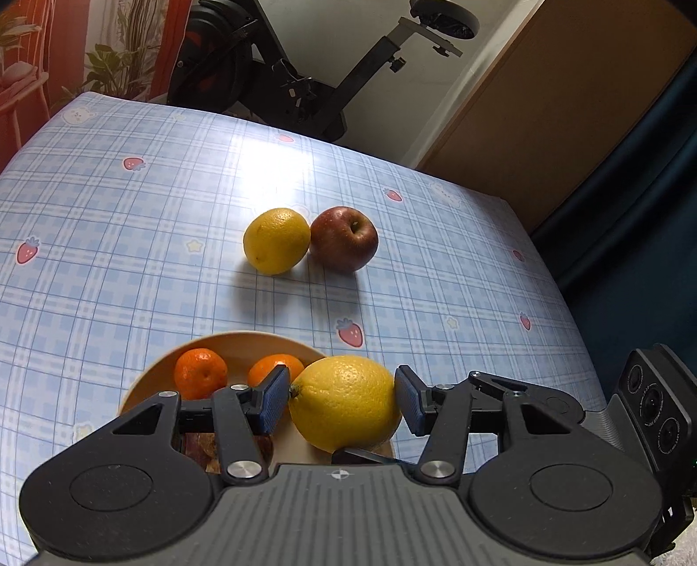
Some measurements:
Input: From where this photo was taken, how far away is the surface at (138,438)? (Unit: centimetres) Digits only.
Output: 6.1
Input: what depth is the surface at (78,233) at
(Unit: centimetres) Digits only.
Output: 21.1
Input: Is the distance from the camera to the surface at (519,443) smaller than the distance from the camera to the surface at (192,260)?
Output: yes
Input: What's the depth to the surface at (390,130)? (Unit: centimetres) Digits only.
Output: 121.8
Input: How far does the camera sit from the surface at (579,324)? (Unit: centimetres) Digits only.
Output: 55.1
